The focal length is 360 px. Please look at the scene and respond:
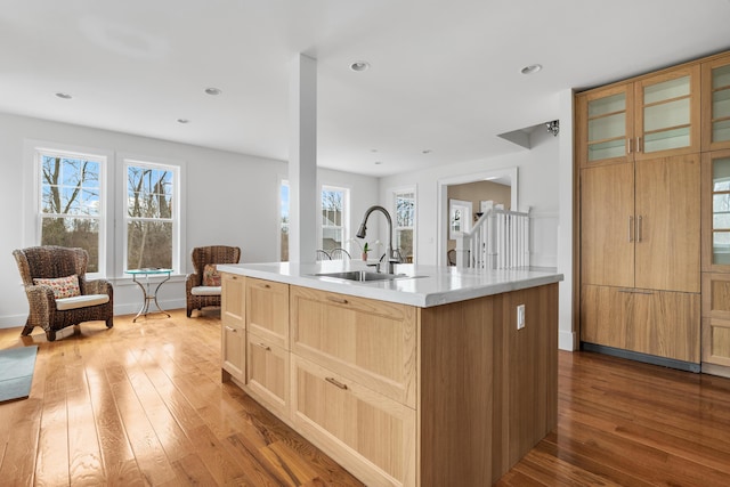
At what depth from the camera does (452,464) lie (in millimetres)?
1343

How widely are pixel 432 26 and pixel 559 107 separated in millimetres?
2077

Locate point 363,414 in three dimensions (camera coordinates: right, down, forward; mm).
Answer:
(-7, 704, 1484)

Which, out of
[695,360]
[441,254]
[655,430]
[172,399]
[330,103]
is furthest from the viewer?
[441,254]

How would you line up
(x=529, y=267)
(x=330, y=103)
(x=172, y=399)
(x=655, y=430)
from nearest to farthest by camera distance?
(x=655, y=430), (x=172, y=399), (x=330, y=103), (x=529, y=267)

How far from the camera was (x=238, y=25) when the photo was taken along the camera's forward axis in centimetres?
249

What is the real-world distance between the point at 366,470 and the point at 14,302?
515 cm

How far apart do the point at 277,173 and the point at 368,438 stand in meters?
5.83

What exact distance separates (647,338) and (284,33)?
12.6ft

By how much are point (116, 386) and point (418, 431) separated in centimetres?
241

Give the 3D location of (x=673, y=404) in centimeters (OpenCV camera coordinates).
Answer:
(198, 103, 232)

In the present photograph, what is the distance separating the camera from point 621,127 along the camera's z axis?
3.27 meters

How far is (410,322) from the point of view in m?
1.27

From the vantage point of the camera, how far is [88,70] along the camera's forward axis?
10.3ft

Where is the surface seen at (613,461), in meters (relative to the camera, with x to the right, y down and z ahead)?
(1.17, 1.03, 1.71)

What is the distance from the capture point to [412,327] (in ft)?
4.12

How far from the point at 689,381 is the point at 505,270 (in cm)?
195

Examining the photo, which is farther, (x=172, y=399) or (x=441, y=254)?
(x=441, y=254)

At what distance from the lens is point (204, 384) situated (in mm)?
2627

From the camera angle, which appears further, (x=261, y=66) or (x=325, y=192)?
(x=325, y=192)

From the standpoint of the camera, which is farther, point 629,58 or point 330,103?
point 330,103

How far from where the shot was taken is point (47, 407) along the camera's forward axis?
7.38 ft

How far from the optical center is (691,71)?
114 inches
